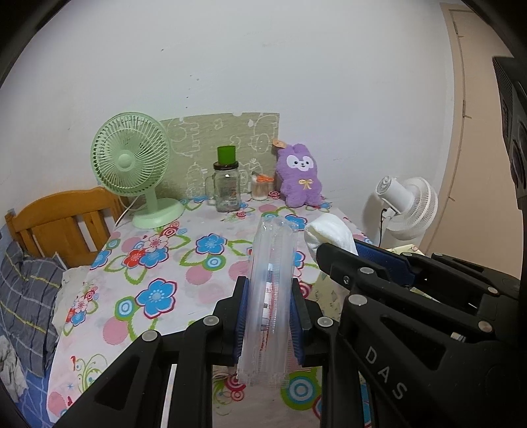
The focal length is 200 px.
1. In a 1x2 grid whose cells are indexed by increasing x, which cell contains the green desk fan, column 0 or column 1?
column 0
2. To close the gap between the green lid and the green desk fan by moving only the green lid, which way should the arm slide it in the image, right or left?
left
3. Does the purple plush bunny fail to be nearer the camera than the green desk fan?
yes
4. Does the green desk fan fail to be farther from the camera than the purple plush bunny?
yes
